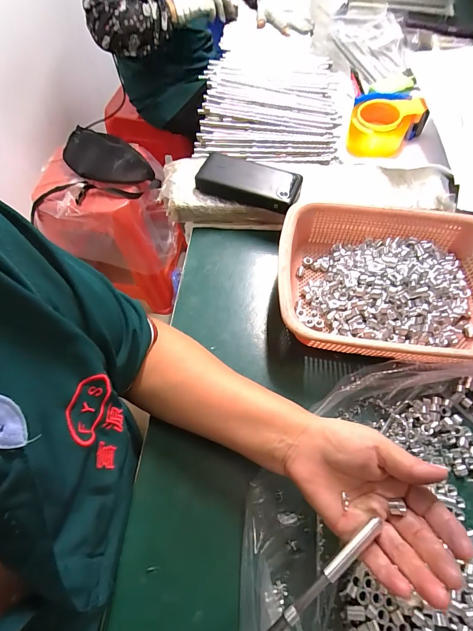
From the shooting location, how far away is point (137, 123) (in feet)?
3.442

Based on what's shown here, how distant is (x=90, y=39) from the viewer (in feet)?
2.590

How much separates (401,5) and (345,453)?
1098mm

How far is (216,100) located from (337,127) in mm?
222

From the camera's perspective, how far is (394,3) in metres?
0.812

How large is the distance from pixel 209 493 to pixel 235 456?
0.151 feet

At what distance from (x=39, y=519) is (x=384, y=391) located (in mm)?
356

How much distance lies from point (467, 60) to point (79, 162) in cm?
97.7

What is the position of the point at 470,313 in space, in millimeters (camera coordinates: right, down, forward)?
(316, -2, 435)

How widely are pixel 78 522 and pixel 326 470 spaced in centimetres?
19.2

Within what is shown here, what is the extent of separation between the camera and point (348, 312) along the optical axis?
422mm

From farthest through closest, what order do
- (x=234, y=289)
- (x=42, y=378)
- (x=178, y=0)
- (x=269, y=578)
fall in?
(x=178, y=0)
(x=234, y=289)
(x=269, y=578)
(x=42, y=378)

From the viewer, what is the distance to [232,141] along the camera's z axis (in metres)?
0.561

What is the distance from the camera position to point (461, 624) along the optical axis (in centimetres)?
28.7

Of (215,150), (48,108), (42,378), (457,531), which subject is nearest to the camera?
(42,378)

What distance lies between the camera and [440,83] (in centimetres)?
63.9

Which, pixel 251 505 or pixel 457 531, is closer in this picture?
pixel 457 531

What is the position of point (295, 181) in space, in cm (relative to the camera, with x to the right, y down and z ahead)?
(8.8, -19.8, 48.5)

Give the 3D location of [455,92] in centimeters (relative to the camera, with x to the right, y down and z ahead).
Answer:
(41.6, -42.3, 61.5)

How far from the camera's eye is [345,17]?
814 millimetres

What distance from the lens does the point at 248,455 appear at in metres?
0.310

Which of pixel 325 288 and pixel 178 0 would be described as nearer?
pixel 325 288

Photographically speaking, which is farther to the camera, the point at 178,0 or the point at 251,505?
the point at 178,0
